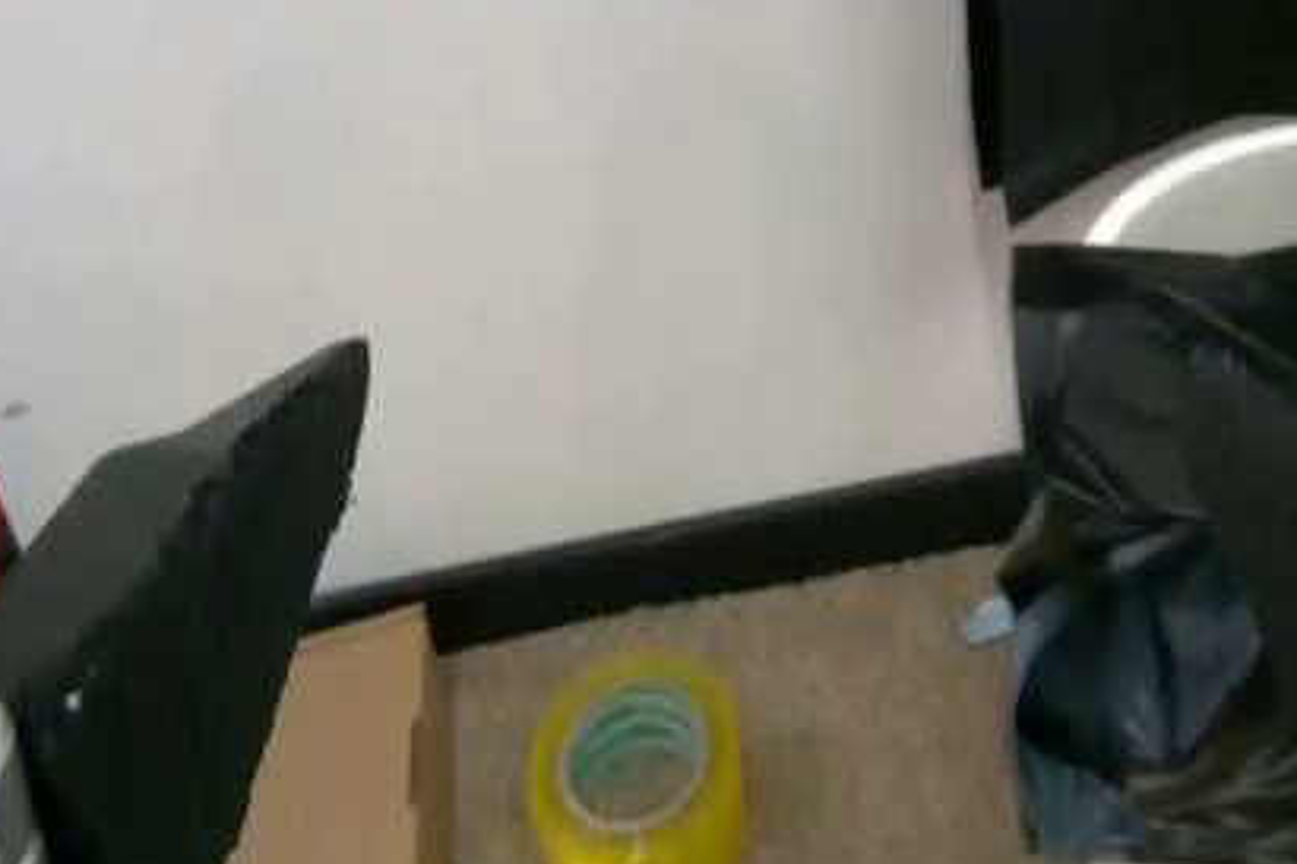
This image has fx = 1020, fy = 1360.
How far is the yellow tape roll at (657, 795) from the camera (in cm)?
56.8
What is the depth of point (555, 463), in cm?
66.6
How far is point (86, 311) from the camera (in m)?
0.599
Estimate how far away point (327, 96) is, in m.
0.557
